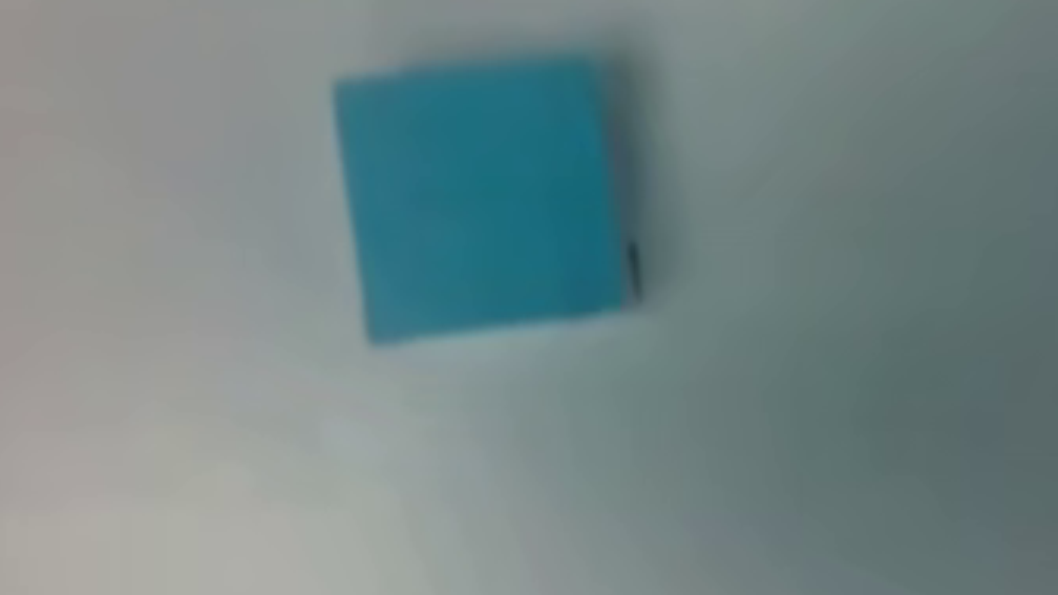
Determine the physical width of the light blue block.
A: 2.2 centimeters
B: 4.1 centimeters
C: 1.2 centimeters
B
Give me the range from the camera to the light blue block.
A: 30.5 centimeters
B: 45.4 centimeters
A
